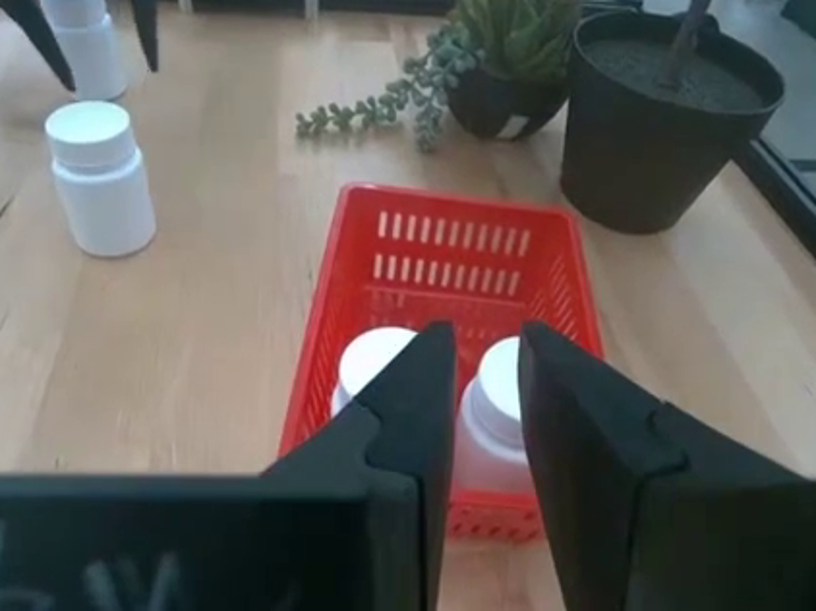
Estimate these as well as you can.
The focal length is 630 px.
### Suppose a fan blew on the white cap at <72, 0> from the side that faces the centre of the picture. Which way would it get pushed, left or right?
left

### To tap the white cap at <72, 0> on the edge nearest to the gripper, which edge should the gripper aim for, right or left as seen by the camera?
right

